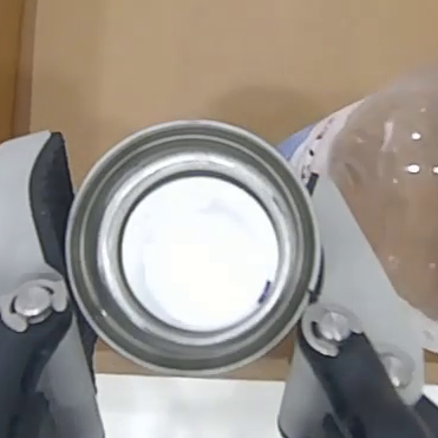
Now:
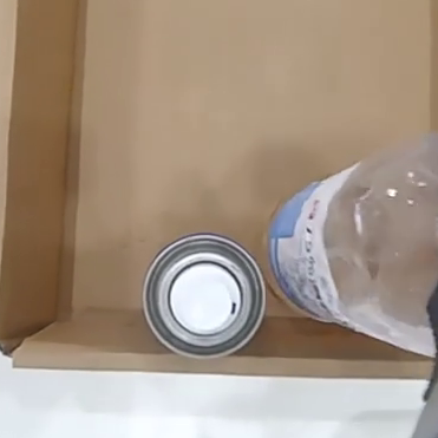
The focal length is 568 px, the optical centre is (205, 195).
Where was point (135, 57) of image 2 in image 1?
out of view
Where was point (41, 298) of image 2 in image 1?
out of view
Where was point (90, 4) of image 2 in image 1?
out of view
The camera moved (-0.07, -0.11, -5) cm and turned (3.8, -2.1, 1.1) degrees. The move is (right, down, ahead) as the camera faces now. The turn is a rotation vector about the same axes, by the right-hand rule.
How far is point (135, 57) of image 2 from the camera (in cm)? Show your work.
Same point in image 1: out of view, so can't triangulate
Depth ~ 30.0 cm
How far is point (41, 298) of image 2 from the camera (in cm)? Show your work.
Same point in image 1: out of view, so can't triangulate
Depth ~ 26.5 cm
